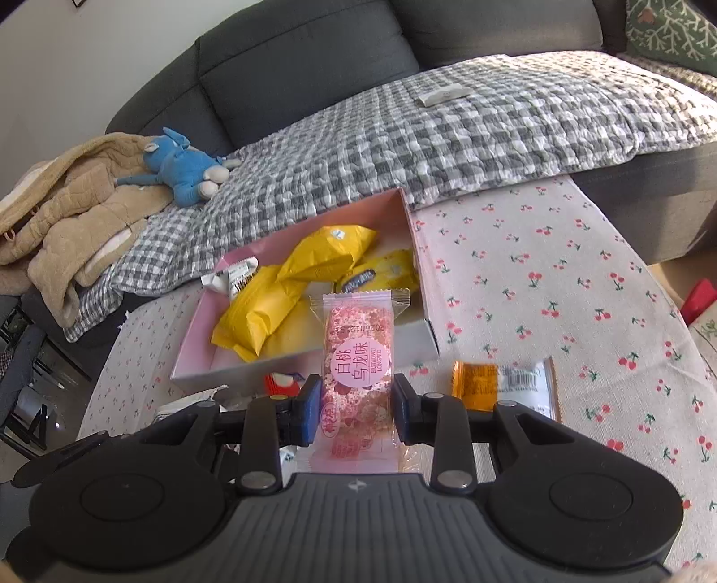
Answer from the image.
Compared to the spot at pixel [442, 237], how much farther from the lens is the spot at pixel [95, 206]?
14.6 inches

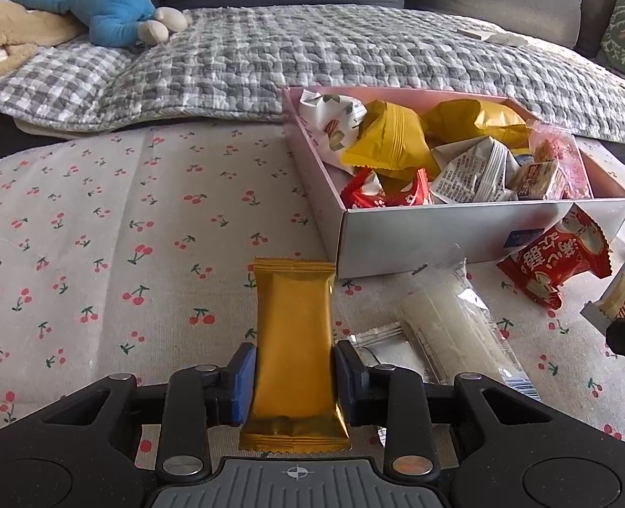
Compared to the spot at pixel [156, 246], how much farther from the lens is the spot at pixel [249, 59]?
5.7 inches

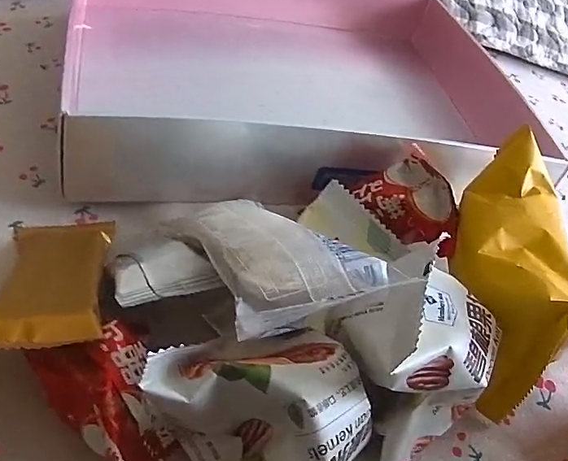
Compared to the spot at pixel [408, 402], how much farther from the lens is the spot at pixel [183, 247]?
1.2 inches

